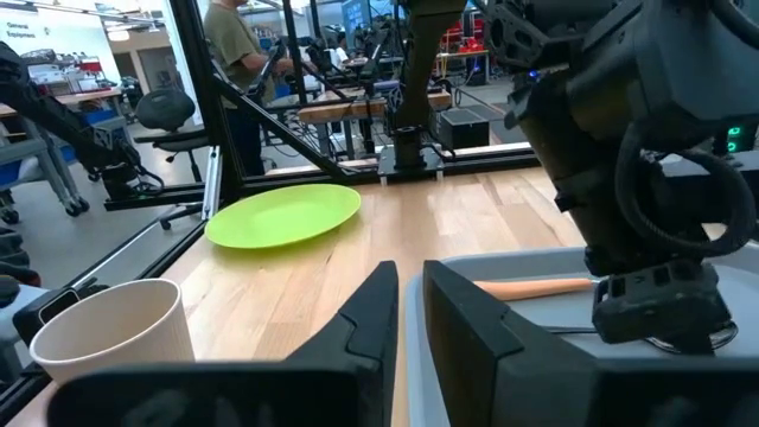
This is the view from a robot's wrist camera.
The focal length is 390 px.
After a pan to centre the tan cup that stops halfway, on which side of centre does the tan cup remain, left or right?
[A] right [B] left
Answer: B
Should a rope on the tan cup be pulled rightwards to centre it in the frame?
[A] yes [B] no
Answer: A
